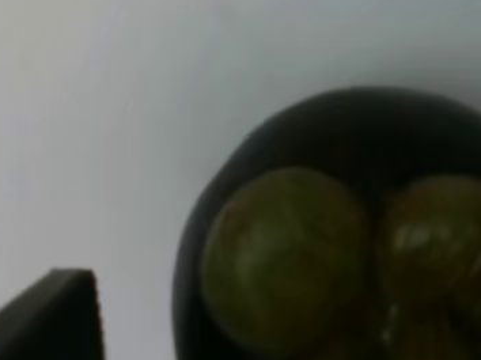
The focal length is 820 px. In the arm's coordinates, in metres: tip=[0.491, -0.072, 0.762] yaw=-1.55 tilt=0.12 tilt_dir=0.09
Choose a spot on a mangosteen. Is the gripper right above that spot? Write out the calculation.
Mangosteen: at (385, 242)
Going straight down, the gripper lands at: (382, 308)
Error right in the image ≈ 0.000 m
Error up in the image ≈ 0.016 m
Image right, in the arm's axes = (cos(yaw), sin(yaw)) = (cos(-1.55), sin(-1.55)) = (0.021, -1.000)
Image up, in the arm's axes = (-sin(yaw), cos(yaw)) = (1.000, 0.021)
Move = error right × image right + error up × image up = 0.000 × (0.021, -1.000) + 0.016 × (1.000, 0.021) = (0.016, 0.000) m
Target = tip + move = (0.491, -0.072) + (0.016, 0.000) = (0.507, -0.072) m
Distance to move = √(0.016² + 0.000²) = 0.016 m
Lined up (within 0.02 m)? 0.016 < 0.02, so yes
